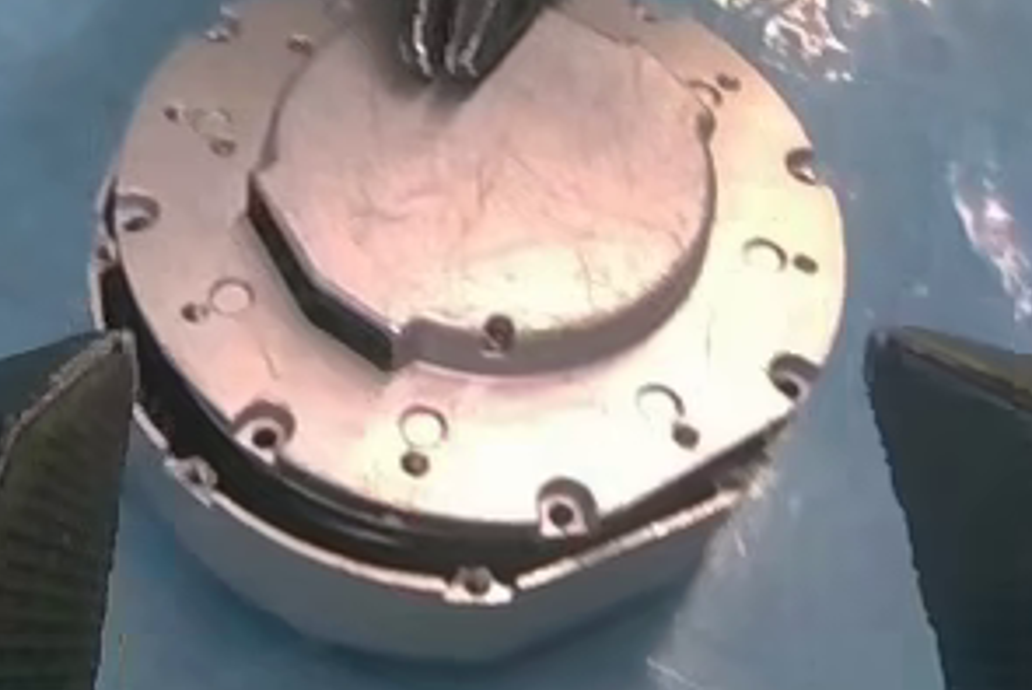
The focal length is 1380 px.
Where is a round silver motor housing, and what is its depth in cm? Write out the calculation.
Position in the image: (477, 345)
Endpoints: (97, 297), (838, 332)
Size in pixels = √((838 - 97)² + (332 - 297)²) = 742 px
Actual size ≈ 8.9 cm
Depth = focal length · actual size / size in pixels = 1380 · 8.9 / 742 = 16.6 cm
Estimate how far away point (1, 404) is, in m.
0.084
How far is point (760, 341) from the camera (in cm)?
16.2
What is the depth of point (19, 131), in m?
0.235
